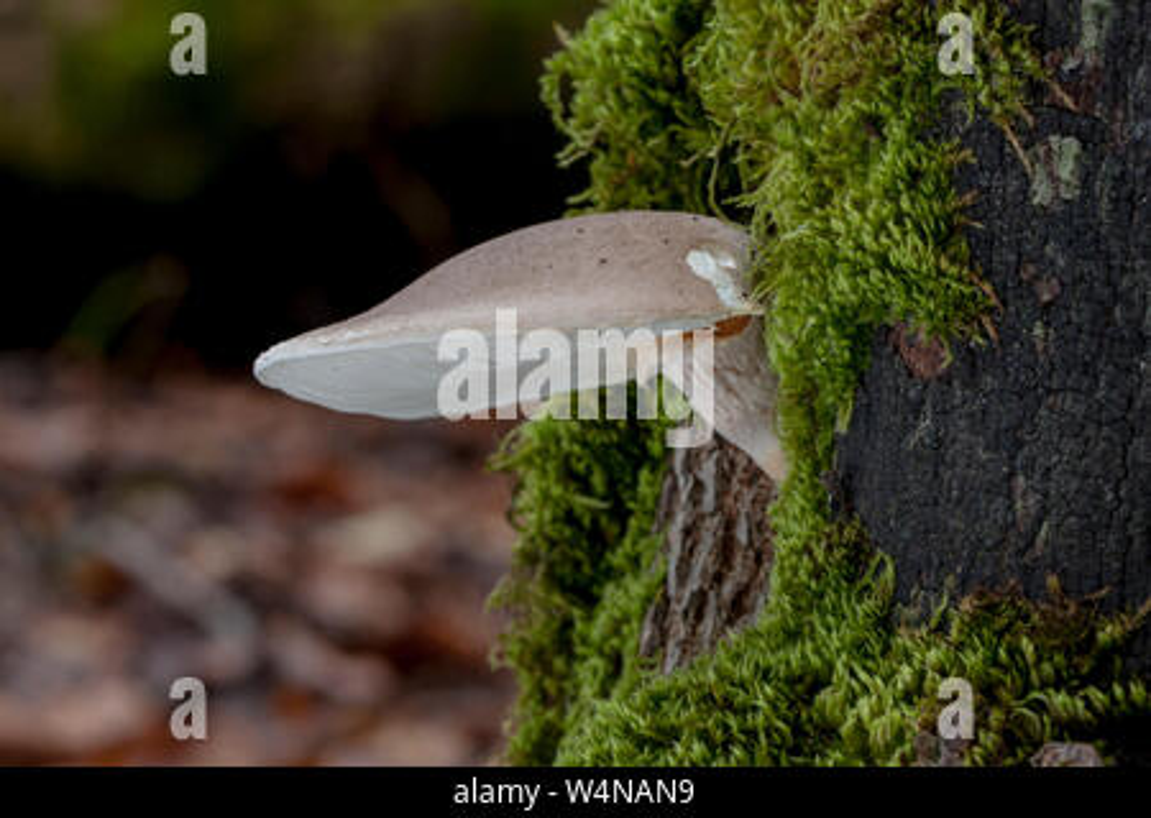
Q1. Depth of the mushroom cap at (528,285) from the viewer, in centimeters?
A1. The depth is 33.3 cm.

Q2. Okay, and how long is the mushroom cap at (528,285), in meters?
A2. Approximately 0.088 m.

